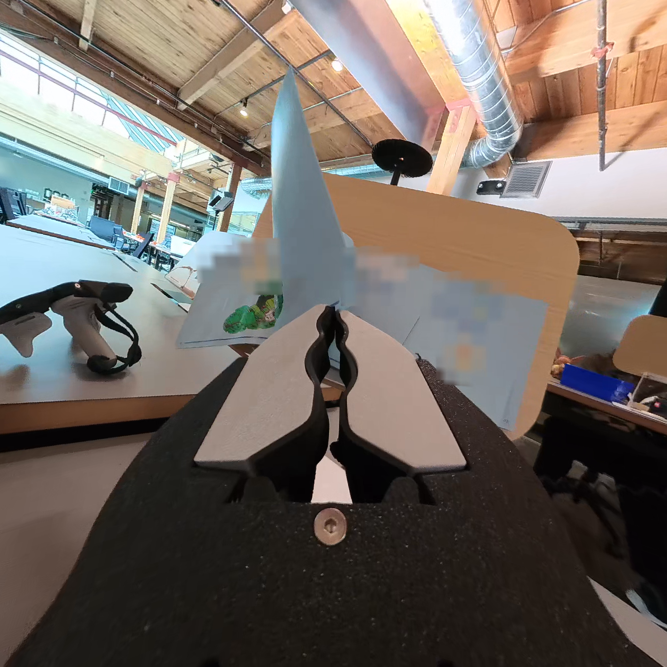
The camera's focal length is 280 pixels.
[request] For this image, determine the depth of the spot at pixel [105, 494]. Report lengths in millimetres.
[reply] 260 millimetres.
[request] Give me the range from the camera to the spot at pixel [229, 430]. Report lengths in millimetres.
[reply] 70 millimetres.
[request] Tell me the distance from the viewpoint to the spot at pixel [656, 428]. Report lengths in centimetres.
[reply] 99.4 centimetres.
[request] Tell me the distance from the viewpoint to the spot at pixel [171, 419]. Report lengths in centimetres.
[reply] 7.3 centimetres.
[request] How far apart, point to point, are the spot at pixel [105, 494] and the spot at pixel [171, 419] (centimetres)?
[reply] 28.3 centimetres.
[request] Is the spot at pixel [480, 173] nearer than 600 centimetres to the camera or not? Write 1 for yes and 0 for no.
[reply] 1
